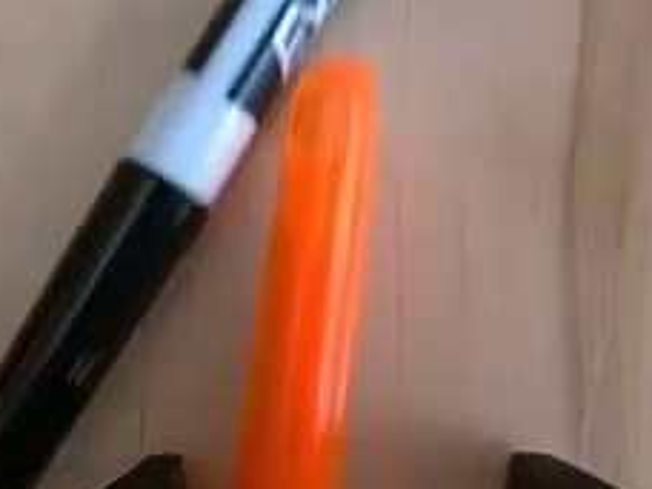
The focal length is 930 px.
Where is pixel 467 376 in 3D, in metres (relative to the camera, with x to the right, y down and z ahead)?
(0.016, 0.015, 0.104)

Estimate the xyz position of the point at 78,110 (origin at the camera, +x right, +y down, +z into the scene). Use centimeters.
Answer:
(-2.8, -1.5, 10.4)

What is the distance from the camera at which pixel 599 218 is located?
106 millimetres

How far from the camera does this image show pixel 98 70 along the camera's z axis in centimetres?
10.5

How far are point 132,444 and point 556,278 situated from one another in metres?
0.051

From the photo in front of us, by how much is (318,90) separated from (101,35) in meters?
0.026

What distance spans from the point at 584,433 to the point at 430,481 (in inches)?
0.71

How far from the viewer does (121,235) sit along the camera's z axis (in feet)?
0.306

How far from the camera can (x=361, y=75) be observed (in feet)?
0.332

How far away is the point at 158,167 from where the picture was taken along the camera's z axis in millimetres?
94

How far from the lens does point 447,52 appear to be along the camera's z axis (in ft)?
0.350

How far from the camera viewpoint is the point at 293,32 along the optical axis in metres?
0.097

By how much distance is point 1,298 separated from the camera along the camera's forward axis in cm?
10.2

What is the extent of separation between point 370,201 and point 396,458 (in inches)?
1.13

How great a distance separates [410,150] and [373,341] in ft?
0.071

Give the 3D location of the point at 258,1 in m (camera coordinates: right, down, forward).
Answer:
(-0.007, -0.024, 0.096)

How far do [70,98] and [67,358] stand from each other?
30 millimetres

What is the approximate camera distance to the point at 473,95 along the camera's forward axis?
0.349 ft
